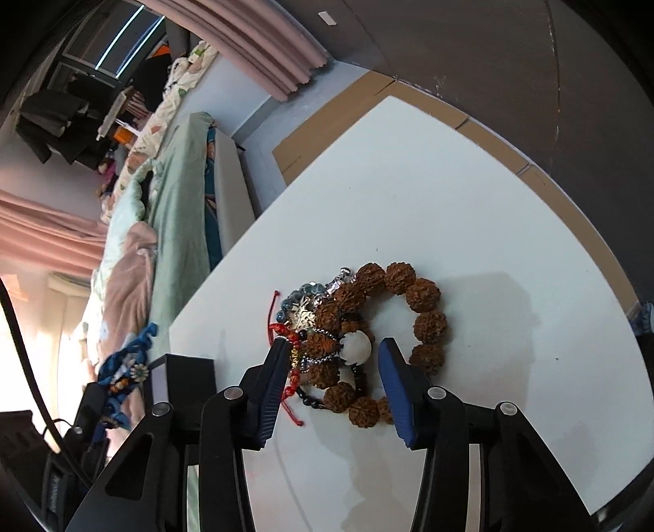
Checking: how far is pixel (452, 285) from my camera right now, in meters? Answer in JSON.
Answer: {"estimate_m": 0.132}
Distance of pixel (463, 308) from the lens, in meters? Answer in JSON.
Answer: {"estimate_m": 0.126}
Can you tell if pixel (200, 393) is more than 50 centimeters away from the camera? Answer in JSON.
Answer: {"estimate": false}
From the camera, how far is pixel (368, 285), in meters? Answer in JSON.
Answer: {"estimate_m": 0.147}
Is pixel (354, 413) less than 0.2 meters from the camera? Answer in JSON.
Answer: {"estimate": true}
